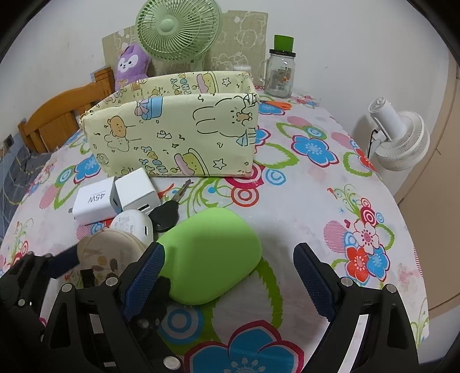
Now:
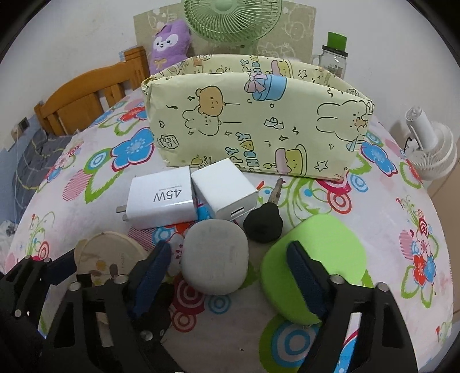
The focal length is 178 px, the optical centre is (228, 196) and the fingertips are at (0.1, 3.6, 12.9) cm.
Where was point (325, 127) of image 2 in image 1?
[206, 129]
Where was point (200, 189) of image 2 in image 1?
[117, 193]
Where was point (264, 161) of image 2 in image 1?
[169, 167]
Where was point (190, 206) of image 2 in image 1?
[108, 205]
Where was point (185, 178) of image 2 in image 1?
[109, 185]
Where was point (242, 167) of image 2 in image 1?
[156, 174]
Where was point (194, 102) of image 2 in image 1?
[108, 129]
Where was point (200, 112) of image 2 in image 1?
[114, 135]
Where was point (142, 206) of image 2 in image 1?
[81, 207]
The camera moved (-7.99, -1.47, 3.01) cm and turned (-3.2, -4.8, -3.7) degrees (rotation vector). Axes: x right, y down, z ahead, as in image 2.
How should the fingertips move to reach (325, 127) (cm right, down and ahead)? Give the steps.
Match in image 1: (206, 129)
Lens distortion: too large to triangulate
Depth by eye ≈ 11.8 cm
Right of the camera ≈ 7.7 cm
Down from the camera ≈ -5.5 cm
From the fingertips = (right, down, depth) − fingertips = (7.7, -5.5, 11.8) − (0.1, 3.6, 12.9) = (7.6, -9.1, -1.1) cm
Would closing now pinch that exact spot? no
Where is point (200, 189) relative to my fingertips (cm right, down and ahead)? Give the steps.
Match in image 1: (117, 193)
Lens distortion: too large to triangulate
Depth by eye ≈ 13.8 cm
Right of the camera = (x − centre x) × depth ÷ focal length = (200 − 228) × 13.8 ÷ 178 = -2.2 cm
Down from the camera = (y − centre y) × depth ÷ focal length = (189 − 196) × 13.8 ÷ 178 = -0.5 cm
From the fingertips = (right, down, depth) − fingertips = (-2.2, -0.5, 13.8) − (0.1, 3.6, 12.9) = (-2.3, -4.1, 0.9) cm
Would closing now pinch that exact spot? no
